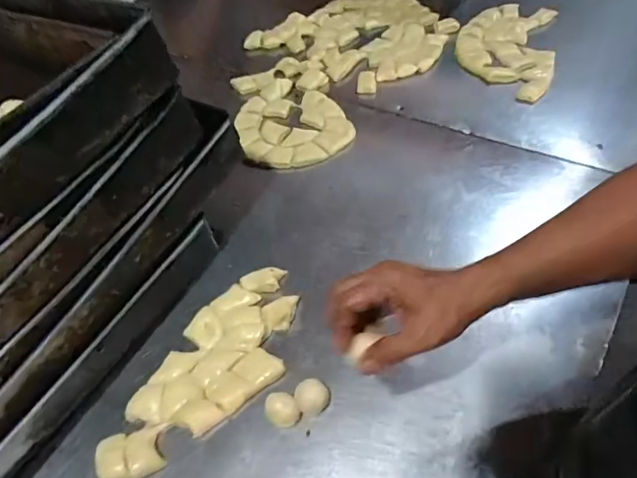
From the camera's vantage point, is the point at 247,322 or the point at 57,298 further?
the point at 247,322

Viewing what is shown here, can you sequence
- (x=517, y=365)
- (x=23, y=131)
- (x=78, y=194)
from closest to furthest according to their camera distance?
1. (x=23, y=131)
2. (x=78, y=194)
3. (x=517, y=365)

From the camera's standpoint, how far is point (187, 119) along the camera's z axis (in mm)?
520

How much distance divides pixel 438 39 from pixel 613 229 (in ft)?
2.103

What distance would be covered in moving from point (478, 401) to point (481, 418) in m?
0.017

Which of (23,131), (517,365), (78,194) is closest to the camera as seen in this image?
(23,131)

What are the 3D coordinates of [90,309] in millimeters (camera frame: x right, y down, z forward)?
(-229, 72, 488)

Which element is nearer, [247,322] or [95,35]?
[95,35]

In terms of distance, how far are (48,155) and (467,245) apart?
462 mm

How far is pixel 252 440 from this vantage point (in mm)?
473

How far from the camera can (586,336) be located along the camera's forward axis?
0.482 metres

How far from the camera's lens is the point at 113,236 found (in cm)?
48.4

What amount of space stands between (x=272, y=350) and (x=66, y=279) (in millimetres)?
218

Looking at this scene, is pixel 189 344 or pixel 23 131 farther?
pixel 189 344

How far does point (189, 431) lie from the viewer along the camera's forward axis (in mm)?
486

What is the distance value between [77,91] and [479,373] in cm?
45.3

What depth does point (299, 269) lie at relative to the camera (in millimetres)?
600

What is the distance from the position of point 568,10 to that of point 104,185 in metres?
1.111

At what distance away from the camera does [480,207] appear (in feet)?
2.052

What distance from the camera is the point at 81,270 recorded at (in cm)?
46.3

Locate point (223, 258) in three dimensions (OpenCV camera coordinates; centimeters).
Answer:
(-12.5, 2.7, 63.3)

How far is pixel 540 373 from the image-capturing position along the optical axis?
0.471 m

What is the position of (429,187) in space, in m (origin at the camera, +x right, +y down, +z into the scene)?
(0.158, -0.072, 0.658)
